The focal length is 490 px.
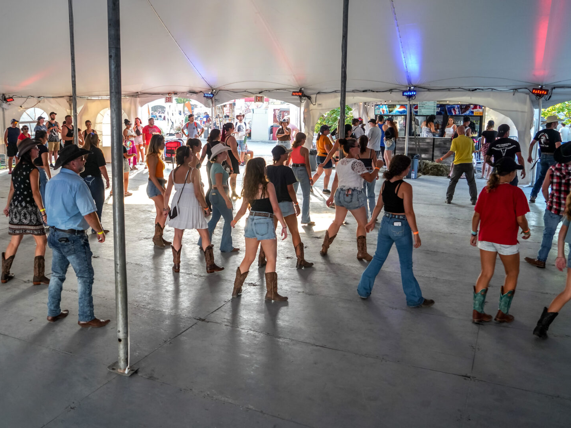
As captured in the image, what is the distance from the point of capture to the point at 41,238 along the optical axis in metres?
5.10

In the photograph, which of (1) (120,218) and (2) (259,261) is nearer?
(1) (120,218)

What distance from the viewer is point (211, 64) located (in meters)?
14.0

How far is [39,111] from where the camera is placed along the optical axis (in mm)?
24884

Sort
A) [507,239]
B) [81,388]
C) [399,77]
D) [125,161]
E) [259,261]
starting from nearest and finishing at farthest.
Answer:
[81,388], [507,239], [259,261], [125,161], [399,77]

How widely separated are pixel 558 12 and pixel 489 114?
1011 centimetres

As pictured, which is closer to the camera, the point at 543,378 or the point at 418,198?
the point at 543,378

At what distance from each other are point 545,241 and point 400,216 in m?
2.62

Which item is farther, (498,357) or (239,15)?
(239,15)

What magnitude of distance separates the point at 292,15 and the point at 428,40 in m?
3.07

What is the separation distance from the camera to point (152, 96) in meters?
17.7

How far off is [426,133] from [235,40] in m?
9.54

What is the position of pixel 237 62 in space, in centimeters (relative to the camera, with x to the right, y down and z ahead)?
(-134, -421, 1358)

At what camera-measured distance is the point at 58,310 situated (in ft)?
14.0

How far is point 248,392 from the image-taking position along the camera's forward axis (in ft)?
10.5

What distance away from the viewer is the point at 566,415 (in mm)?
2913

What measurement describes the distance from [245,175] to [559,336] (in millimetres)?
3026

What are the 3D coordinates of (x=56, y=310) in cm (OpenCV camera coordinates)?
(-198, 83, 426)

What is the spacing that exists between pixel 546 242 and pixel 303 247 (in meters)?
2.98

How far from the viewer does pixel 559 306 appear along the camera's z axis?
12.6 ft

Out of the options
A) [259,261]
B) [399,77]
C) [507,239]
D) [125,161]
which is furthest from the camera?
[399,77]

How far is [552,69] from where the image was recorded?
1133 cm

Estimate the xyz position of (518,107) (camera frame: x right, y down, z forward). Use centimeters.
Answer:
(619, -281, 1285)
